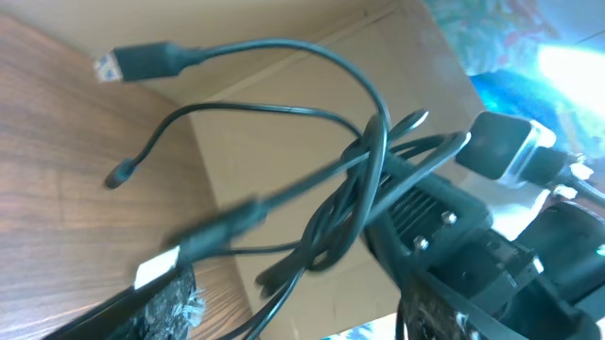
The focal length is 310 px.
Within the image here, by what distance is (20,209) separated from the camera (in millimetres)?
417

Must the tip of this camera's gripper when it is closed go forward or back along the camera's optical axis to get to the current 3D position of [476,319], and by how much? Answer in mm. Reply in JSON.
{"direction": "back", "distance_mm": 33}

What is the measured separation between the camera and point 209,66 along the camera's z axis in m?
0.86

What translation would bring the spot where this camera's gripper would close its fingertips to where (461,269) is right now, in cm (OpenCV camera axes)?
(9.2, 2.3, 7.9)

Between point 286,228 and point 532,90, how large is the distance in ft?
7.07

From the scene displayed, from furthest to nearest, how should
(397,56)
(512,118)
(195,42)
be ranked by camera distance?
(397,56), (195,42), (512,118)

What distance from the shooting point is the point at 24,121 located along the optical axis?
47.2cm

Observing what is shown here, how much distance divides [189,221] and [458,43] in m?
2.33

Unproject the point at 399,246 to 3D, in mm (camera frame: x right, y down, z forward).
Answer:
(54, 42, 171)

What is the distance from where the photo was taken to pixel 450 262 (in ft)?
0.59

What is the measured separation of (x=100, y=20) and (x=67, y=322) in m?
0.55

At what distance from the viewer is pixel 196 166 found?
919 millimetres

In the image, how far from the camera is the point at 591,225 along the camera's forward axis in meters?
0.20

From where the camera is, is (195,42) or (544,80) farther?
(544,80)

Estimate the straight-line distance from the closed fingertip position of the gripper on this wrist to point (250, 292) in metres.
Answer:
0.86

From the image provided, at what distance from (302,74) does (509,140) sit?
31.35 inches

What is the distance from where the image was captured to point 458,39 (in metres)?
2.26

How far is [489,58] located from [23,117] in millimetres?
2581

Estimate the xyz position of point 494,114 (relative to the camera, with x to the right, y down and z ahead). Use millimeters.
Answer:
(134, -39, 213)

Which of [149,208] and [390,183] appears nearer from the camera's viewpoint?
[390,183]

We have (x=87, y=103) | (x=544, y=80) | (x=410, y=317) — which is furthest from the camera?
(x=544, y=80)

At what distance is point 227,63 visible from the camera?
0.87 meters

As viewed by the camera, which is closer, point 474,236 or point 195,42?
point 474,236

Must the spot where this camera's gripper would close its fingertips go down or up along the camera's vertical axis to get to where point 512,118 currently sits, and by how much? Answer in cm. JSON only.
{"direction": "up", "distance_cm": 6.8}

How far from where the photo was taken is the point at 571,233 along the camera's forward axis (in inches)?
8.06

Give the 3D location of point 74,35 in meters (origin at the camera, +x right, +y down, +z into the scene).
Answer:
(-0.465, -0.275, 0.614)

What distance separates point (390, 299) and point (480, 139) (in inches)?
26.46
